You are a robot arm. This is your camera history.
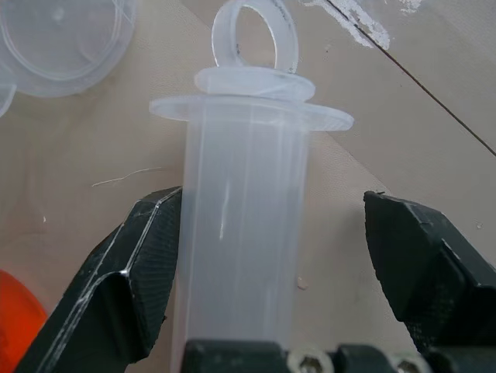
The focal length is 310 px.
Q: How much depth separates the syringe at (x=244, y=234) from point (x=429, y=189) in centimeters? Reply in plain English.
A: Relative to the syringe at (x=244, y=234), point (x=429, y=189) is further back by 3.0 centimeters.
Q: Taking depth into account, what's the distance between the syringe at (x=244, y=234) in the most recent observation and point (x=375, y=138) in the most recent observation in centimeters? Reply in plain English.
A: The estimated distance from point (x=375, y=138) in the most recent observation to the syringe at (x=244, y=234) in the most recent observation is 6.4 centimeters.
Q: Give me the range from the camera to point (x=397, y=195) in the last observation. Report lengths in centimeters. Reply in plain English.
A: The depth of point (x=397, y=195) in the last observation is 11.1 centimeters.
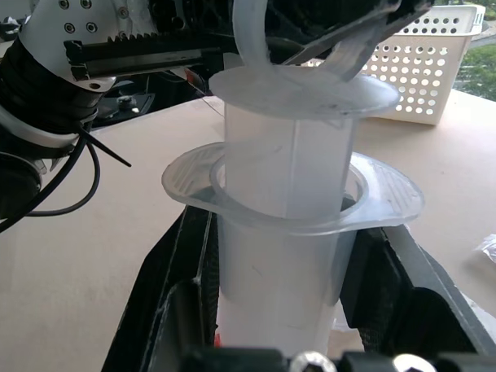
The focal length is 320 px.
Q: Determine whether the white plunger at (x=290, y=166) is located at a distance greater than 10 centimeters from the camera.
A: No
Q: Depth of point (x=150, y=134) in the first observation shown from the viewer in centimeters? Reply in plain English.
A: The camera sees point (x=150, y=134) in the first observation shown at a depth of 10.8 centimeters.
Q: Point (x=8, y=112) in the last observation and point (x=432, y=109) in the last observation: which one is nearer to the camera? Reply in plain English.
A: In the comparison between point (x=8, y=112) in the last observation and point (x=432, y=109) in the last observation, the closer to the camera is point (x=8, y=112) in the last observation.
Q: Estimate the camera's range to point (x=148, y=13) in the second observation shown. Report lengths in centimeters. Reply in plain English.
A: The distance between the lens and point (x=148, y=13) in the second observation shown is 17.3 centimeters.
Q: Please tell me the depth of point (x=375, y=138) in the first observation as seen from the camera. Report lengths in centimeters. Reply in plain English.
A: The distance from the camera to point (x=375, y=138) in the first observation is 11.1 centimeters.
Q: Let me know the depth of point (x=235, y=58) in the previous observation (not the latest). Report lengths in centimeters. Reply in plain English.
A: The camera sees point (x=235, y=58) in the previous observation (not the latest) at a depth of 9.0 centimeters.
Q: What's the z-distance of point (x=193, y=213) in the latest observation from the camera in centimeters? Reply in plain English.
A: Seen from the camera, point (x=193, y=213) in the latest observation lies at a depth of 7.9 centimeters.
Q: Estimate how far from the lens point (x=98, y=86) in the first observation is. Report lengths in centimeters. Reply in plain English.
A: Measured from the camera, point (x=98, y=86) in the first observation is 10.8 centimeters away.
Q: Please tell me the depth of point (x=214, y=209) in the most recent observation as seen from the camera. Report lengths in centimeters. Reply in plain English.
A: The range from the camera to point (x=214, y=209) in the most recent observation is 7.1 centimeters.
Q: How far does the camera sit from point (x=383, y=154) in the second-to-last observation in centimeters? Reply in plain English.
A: The depth of point (x=383, y=154) in the second-to-last observation is 11.1 centimeters.
